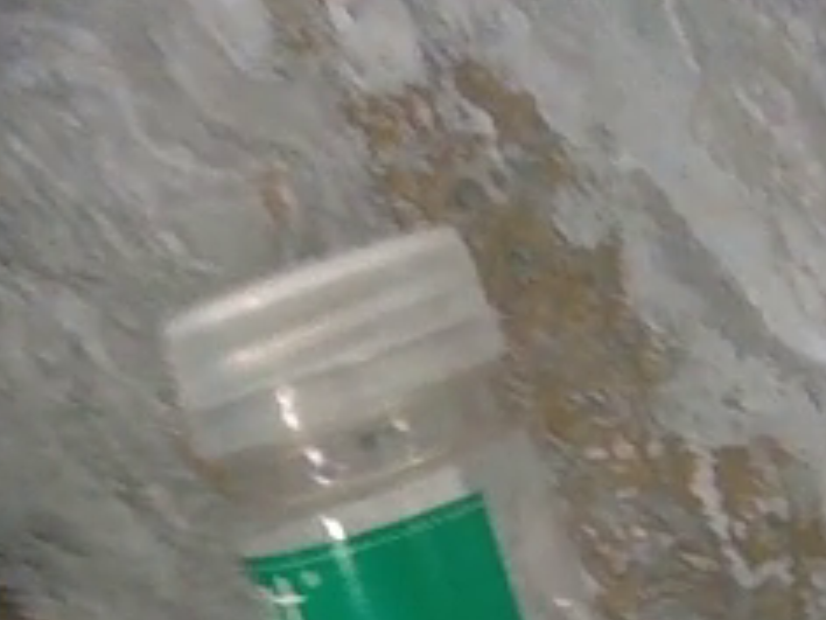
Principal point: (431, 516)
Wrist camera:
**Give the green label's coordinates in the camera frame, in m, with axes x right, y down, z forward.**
(-0.004, 0.010, 0.156)

